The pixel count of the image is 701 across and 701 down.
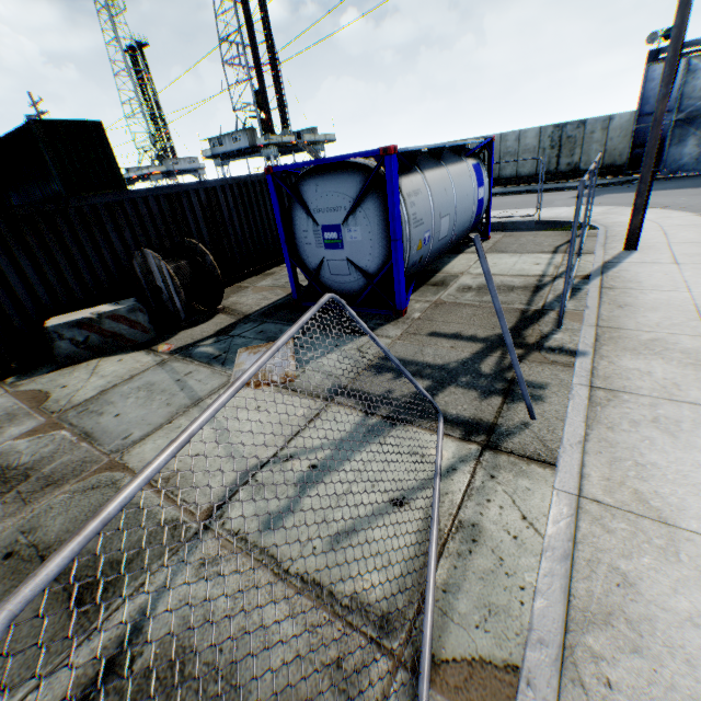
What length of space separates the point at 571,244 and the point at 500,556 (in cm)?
449

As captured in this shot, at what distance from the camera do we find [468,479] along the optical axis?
3395mm

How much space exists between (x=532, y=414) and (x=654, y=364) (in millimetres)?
2115

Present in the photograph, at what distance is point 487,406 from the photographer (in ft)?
14.1

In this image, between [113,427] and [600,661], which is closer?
[600,661]

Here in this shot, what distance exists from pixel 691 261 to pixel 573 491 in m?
7.76

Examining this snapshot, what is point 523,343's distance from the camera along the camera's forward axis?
5520mm

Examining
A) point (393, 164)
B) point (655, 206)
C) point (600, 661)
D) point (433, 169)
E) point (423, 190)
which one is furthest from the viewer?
point (655, 206)

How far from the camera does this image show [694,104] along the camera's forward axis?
18.9 meters

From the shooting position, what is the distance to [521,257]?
9.52 meters

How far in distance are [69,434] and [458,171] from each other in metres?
9.78

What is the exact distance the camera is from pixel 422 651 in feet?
7.14

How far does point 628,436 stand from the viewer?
3594mm

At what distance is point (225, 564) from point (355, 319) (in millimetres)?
2669

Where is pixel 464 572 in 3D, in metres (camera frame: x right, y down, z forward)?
(0.87, 1.68, 2.65)

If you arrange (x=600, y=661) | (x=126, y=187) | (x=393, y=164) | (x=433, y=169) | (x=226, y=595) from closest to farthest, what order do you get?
(x=226, y=595)
(x=600, y=661)
(x=393, y=164)
(x=433, y=169)
(x=126, y=187)

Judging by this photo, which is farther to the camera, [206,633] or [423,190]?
[423,190]

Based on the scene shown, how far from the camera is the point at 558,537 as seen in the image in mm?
2789

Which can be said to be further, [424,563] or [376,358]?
[376,358]

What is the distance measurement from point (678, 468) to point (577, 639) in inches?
78.0

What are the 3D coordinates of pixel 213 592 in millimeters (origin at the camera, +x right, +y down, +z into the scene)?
(-1088, 1911, 2773)

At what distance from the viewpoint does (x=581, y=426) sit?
3.80 metres

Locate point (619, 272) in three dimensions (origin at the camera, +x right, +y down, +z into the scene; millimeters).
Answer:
(5865, -1708, 7645)
